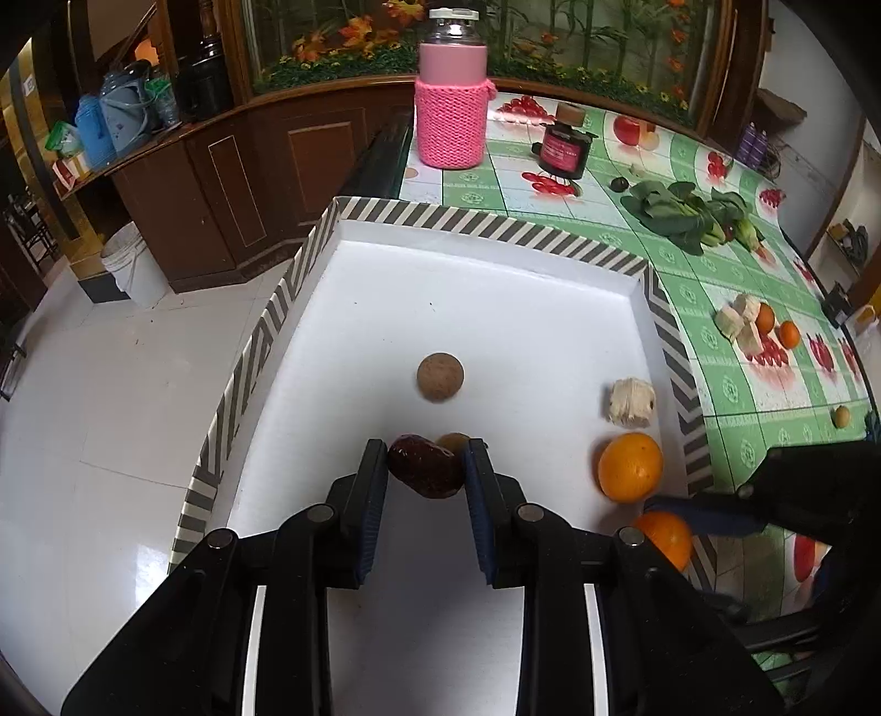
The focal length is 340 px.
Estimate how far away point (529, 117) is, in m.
0.393
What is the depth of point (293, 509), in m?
0.130
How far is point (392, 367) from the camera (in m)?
0.174
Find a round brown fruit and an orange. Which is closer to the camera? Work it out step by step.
Round brown fruit: at (439, 378), depth ≈ 15.3 cm
Orange: at (665, 537), depth ≈ 9.3 cm
Compare the depths: 9.3 < 15.3
Closer to the camera: orange
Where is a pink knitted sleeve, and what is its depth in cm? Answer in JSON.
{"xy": [452, 110], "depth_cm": 26.7}
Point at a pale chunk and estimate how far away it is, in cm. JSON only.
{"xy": [631, 401], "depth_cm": 14.8}
